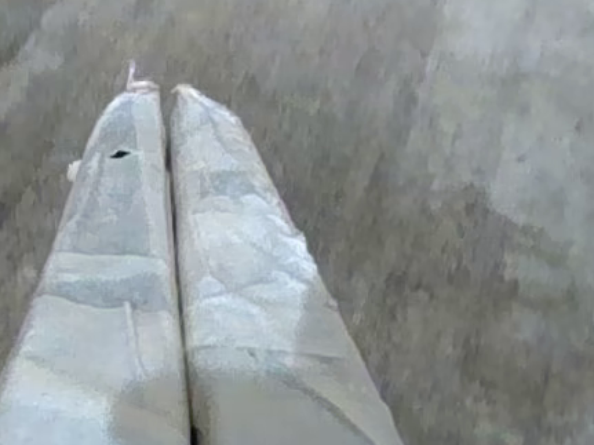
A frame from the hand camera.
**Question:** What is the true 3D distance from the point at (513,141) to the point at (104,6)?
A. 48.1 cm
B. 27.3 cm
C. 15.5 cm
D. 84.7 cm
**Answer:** A

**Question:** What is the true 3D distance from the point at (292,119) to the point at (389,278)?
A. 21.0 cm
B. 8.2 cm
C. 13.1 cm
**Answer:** A

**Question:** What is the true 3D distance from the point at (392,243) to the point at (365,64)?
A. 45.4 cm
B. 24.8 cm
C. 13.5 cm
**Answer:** B

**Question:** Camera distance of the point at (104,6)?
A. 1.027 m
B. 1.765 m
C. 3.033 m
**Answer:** A

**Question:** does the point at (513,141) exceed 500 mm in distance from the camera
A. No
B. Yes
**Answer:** B

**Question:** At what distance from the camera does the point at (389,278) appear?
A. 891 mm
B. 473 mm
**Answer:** A

